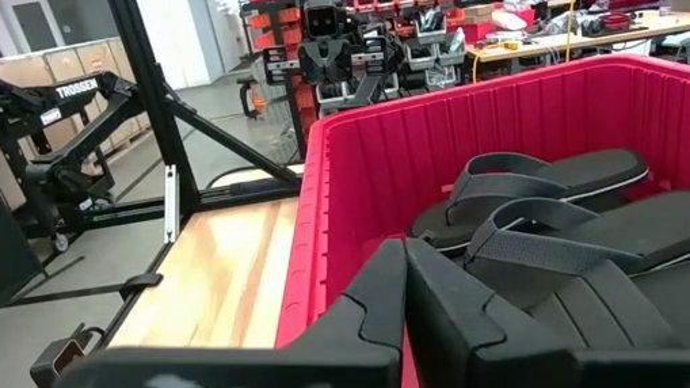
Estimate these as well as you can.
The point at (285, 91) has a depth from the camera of 286.8 cm.
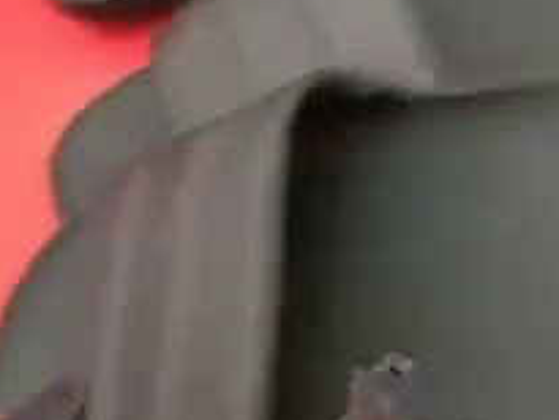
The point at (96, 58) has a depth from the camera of 36.8 cm.
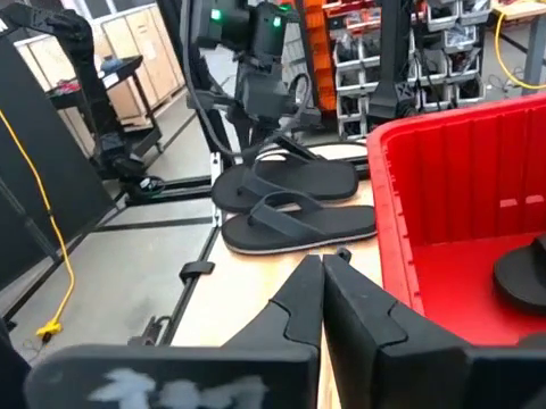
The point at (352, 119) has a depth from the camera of 237.5 cm.
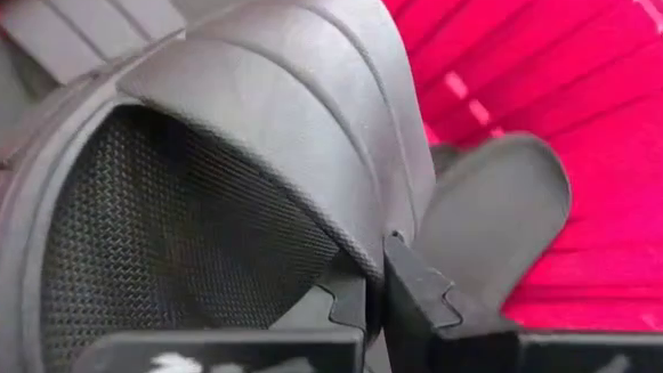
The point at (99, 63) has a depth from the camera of 21.5 cm.
